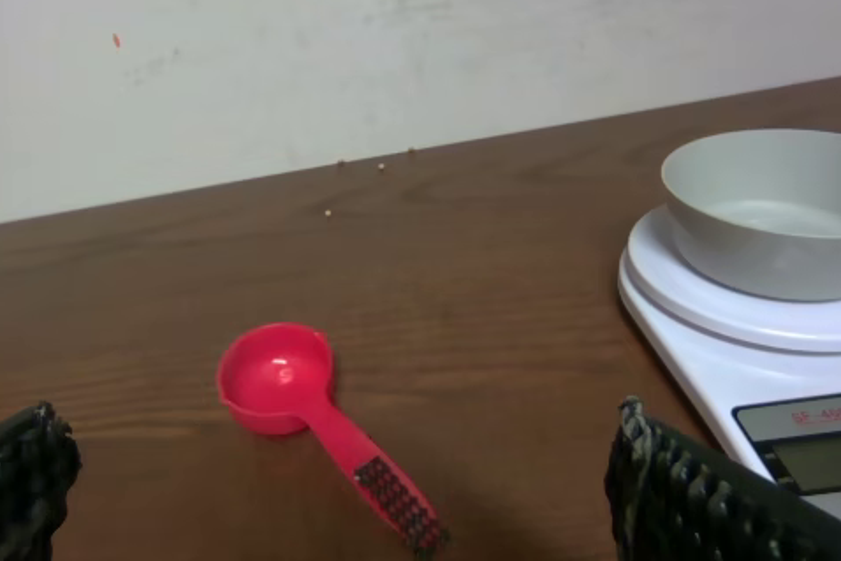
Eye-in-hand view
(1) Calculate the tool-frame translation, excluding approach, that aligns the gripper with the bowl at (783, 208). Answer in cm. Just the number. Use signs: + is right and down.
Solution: 25.9, 5.5
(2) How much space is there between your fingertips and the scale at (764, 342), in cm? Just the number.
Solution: 26.4
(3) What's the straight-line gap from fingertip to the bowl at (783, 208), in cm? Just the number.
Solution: 35.7
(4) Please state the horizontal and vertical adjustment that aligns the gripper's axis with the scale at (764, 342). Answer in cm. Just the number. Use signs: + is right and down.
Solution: 19.9, 8.7
